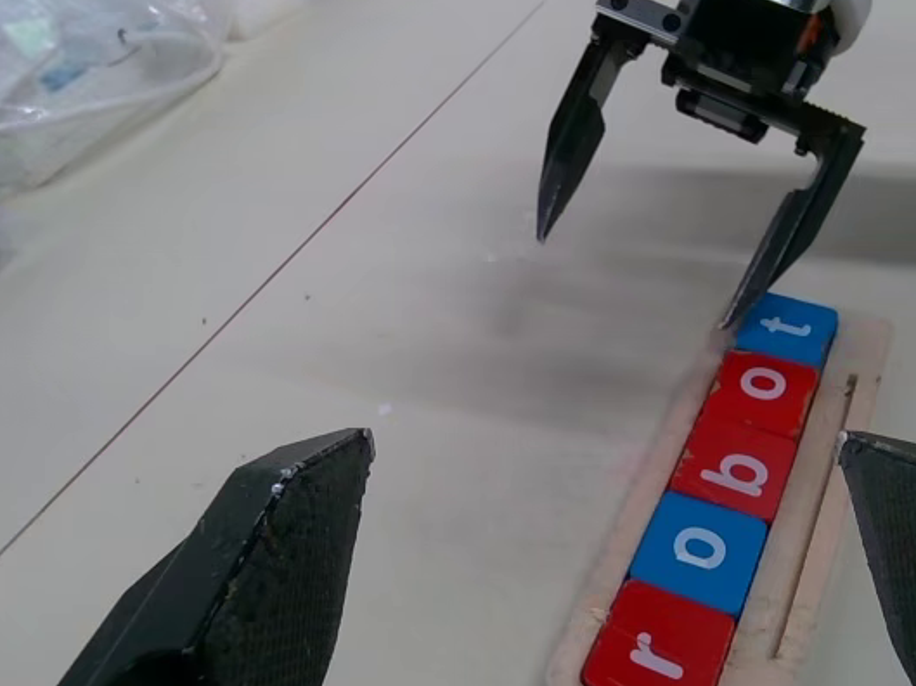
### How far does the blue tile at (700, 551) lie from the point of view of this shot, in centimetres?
18.7 cm.

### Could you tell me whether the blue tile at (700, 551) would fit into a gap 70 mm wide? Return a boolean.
True

